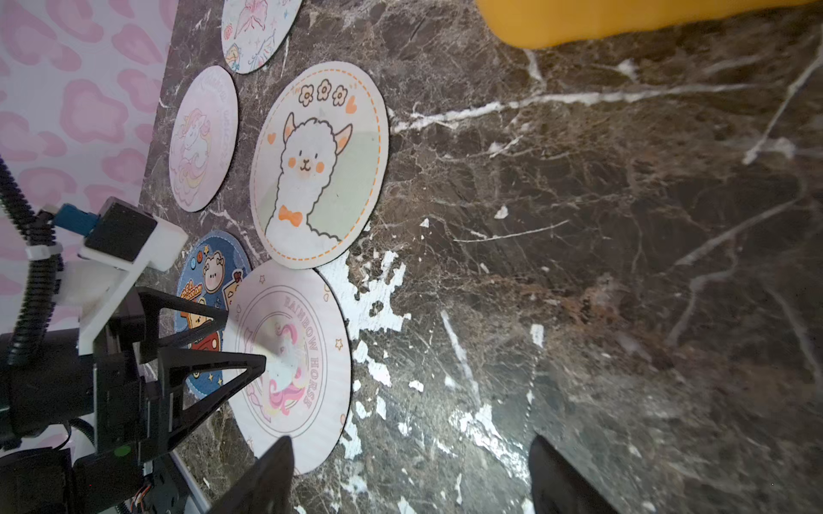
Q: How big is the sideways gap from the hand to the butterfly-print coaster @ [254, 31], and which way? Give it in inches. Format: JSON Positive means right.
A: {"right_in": -7.2}
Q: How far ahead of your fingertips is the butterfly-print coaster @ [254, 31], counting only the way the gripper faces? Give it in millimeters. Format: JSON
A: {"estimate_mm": 338}
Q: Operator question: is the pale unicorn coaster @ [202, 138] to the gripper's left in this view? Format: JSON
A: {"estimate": true}
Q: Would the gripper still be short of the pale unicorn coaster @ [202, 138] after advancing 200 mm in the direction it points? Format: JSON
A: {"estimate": true}
